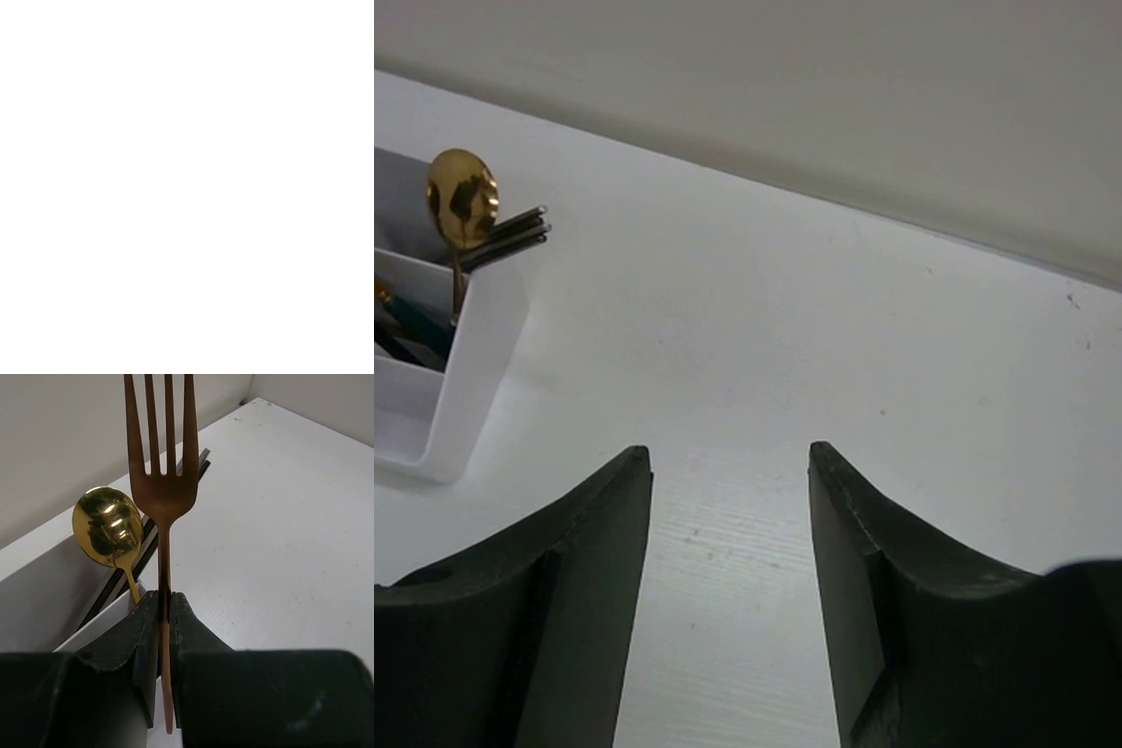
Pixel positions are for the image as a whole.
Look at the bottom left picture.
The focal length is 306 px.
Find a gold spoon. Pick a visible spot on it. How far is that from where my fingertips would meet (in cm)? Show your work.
Where the fingertips would meet: pixel (163, 598), depth ~ 14.9 cm
Gold spoon: pixel (109, 530), depth ~ 17.0 cm
Forward = object depth - fingertip depth = 17.0 - 14.9 = 2.1 cm
Right of the fingertips ~ -3.1 cm
Down from the fingertips ~ -3.6 cm
Distance = sqrt(forward**2 + right**2 + down**2) = sqrt(2.1**2 + (-3.1)**2 + (-3.6)**2) = 5.2 cm
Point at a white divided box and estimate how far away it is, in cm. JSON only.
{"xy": [18, 600], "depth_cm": 18.9}
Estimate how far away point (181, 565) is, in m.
0.355
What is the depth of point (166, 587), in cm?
13.7
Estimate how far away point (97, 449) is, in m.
0.397
